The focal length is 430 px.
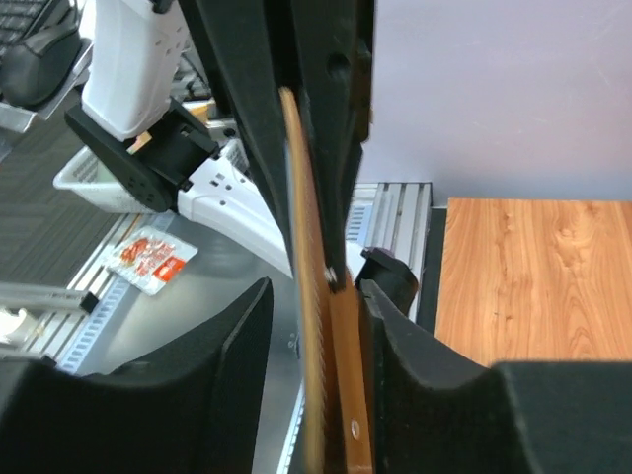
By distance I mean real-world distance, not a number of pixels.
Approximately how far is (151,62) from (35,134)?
3636mm

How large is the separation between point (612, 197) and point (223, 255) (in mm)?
614

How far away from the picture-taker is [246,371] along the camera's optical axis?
0.105 metres

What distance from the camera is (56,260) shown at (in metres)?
2.139

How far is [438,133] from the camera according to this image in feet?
2.089

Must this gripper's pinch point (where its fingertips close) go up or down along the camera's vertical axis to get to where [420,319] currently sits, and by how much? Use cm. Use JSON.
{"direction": "down", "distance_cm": 8.9}

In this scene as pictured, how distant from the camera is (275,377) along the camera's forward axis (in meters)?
0.533

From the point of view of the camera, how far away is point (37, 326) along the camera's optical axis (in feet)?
2.269

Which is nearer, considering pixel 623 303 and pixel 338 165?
pixel 338 165

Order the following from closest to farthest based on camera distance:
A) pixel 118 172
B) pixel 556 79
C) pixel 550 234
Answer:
1. pixel 118 172
2. pixel 556 79
3. pixel 550 234

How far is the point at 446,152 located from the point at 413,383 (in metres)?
0.645

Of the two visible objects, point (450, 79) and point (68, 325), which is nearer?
point (450, 79)

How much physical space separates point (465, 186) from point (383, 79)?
227mm

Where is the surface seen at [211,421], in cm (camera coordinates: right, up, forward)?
(-1.8, -3.3, 7.7)

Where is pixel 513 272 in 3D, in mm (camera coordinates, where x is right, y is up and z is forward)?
(266, -47, 557)

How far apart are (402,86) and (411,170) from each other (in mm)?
151

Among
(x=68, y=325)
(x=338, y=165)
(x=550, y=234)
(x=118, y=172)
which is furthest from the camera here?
(x=68, y=325)

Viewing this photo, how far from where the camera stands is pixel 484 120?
1.974 ft

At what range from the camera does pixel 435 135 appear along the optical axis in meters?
0.640

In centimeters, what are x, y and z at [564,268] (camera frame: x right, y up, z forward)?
(32.6, -4.1, 54.1)

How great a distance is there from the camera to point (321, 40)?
14.0 cm

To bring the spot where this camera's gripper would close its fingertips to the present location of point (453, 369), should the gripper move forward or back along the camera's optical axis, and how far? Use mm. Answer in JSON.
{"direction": "back", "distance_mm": 77}

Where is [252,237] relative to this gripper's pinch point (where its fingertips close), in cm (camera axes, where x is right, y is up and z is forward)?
(-6.3, 1.8, 27.4)

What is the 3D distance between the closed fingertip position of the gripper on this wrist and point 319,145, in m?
0.051

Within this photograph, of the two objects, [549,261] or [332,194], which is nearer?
[332,194]

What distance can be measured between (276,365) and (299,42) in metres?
0.465

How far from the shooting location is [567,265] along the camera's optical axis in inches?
21.39
